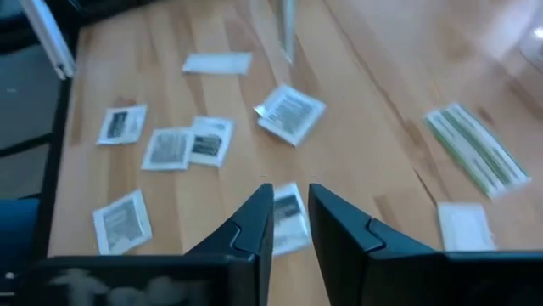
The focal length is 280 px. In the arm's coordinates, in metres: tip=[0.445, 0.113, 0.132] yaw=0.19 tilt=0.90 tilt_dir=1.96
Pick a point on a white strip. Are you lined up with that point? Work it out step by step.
White strip: at (467, 234)
Where the gripper would land if lowered straight down: (323, 253)
Error right in the picture: about 0.111 m
Error up in the picture: about 0.011 m
Picture right, in the arm's axes = (cos(yaw), sin(yaw)) = (cos(0.19), sin(0.19)) = (0.982, 0.189)
Picture up, in the arm's axes = (-sin(yaw), cos(yaw)) = (-0.189, 0.982)
Move = error right * picture right + error up * picture up = 0.111 * (0.982, 0.189) + 0.011 * (-0.189, 0.982) = (0.107, 0.032) m
Target = tip + move = (0.445, 0.113) + (0.107, 0.032) = (0.552, 0.145) m
Length of the move = sqrt(0.107^2 + 0.032^2) = 0.112 m
Lined up (within 0.02 m)? 0.112 >= 0.02, so no
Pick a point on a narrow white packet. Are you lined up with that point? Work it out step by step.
Narrow white packet: at (121, 219)
Where the gripper would land if lowered straight down: (323, 253)
Error right in the picture: about -0.193 m
Error up in the picture: about 0.037 m
Picture right, in the arm's axes = (cos(yaw), sin(yaw)) = (cos(0.19), sin(0.19)) = (0.982, 0.189)
Picture up, in the arm's axes = (-sin(yaw), cos(yaw)) = (-0.189, 0.982)
Move = error right * picture right + error up * picture up = -0.193 * (0.982, 0.189) + 0.037 * (-0.189, 0.982) = (-0.197, 0.000) m
Target = tip + move = (0.445, 0.113) + (-0.197, 0.000) = (0.248, 0.113) m
Length of the move = sqrt((-0.197)^2 + 0.000^2) = 0.197 m
Lined up (within 0.02 m)? 0.197 >= 0.02, so no
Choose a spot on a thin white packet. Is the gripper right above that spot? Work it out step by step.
Thin white packet: at (121, 128)
Where the gripper would land if lowered straight down: (323, 253)
Error right in the picture: about -0.223 m
Error up in the picture: about 0.148 m
Picture right, in the arm's axes = (cos(yaw), sin(yaw)) = (cos(0.19), sin(0.19)) = (0.982, 0.189)
Picture up, in the arm's axes = (-sin(yaw), cos(yaw)) = (-0.189, 0.982)
Move = error right * picture right + error up * picture up = -0.223 * (0.982, 0.189) + 0.148 * (-0.189, 0.982) = (-0.247, 0.103) m
Target = tip + move = (0.445, 0.113) + (-0.247, 0.103) = (0.198, 0.216) m
Length of the move = sqrt((-0.247)^2 + 0.103^2) = 0.268 m
Lined up (within 0.02 m)? 0.268 >= 0.02, so no
